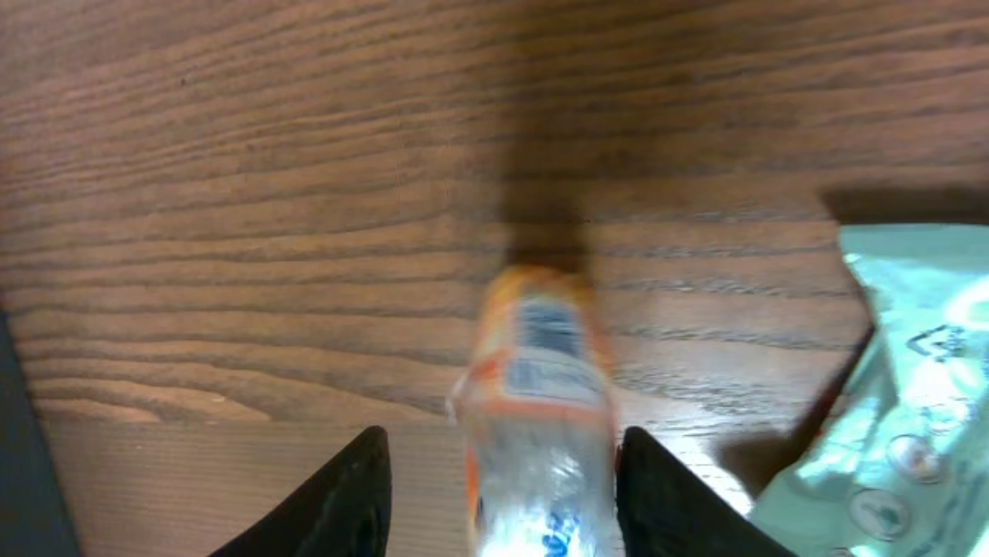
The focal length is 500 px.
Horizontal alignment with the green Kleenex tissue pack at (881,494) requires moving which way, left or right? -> right
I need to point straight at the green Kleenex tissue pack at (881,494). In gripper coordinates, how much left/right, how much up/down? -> 8.9 cm right, 2.2 cm down
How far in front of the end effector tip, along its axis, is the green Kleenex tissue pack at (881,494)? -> 1.0 cm
